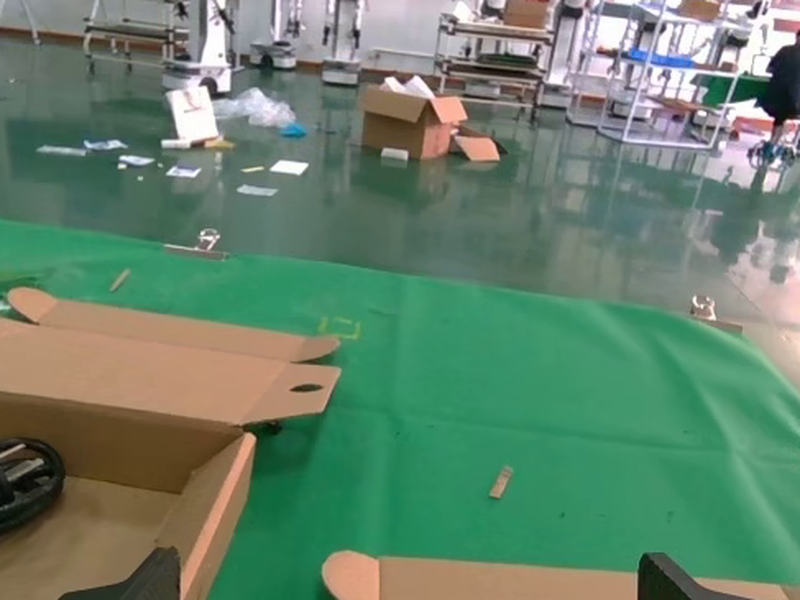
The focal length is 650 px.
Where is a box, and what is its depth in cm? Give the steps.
Position in the image: (403, 122)
Endpoints: (364, 118), (452, 130)
Size in pixels = √((452 - 364)² + (130 - 118)²) = 89 px
Actual size ≈ 57.0 cm
Depth = focal length · actual size / size in pixels = 650 · 57.0 / 89 = 416.3 cm
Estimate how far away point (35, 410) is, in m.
0.39
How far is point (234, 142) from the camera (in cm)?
403.3
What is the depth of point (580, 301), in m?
0.71
